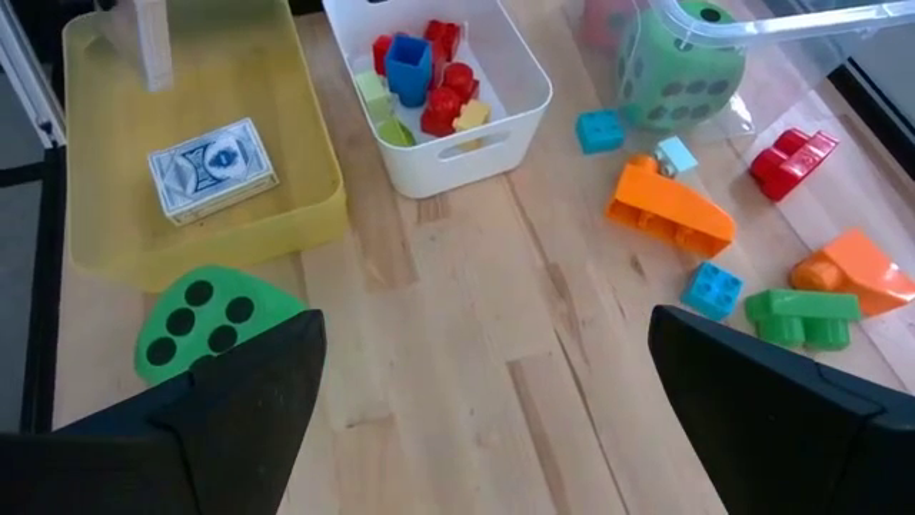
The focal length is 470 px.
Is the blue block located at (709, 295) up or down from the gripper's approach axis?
Down
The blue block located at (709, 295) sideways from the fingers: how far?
Right 18.0 centimetres
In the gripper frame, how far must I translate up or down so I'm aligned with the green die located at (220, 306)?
Down 7.1 centimetres
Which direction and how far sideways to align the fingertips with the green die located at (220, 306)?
Left 15.0 centimetres
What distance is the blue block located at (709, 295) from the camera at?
34.5 centimetres
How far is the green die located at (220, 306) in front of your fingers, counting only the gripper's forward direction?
15.2 centimetres
